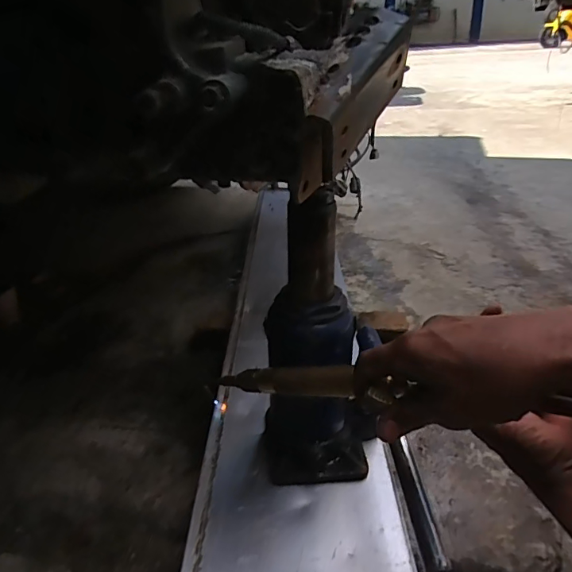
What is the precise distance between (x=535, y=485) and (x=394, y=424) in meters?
0.132

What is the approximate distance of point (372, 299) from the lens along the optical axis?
3.347 feet

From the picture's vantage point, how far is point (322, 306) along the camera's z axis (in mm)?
455

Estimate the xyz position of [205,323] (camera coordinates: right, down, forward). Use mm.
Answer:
(-155, 73, 871)

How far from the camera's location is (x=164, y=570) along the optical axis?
55.5 centimetres

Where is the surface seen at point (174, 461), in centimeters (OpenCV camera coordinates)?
(-16.2, 25.5, 65.5)

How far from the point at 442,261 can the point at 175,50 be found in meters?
1.001

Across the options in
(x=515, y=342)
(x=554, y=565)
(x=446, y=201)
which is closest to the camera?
(x=515, y=342)

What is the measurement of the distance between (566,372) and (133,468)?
23.00 inches

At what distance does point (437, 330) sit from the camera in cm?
30.6

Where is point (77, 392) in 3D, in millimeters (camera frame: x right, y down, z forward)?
(-377, 192, 818)

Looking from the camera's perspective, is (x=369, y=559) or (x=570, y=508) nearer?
(x=570, y=508)

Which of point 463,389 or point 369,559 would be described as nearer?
point 463,389

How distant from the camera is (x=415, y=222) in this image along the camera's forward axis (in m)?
1.466

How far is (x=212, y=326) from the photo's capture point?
858mm

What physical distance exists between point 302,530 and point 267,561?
4.7 centimetres

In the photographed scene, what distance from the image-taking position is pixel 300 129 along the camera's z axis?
13.88 inches

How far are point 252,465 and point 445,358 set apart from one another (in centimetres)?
32.3

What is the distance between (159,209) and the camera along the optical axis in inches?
51.46

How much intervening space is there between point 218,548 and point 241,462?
110 mm

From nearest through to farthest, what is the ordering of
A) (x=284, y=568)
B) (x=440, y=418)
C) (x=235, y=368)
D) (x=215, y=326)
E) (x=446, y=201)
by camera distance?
(x=440, y=418)
(x=284, y=568)
(x=235, y=368)
(x=215, y=326)
(x=446, y=201)

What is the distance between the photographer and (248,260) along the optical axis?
3.454 feet

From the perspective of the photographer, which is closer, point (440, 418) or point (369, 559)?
point (440, 418)
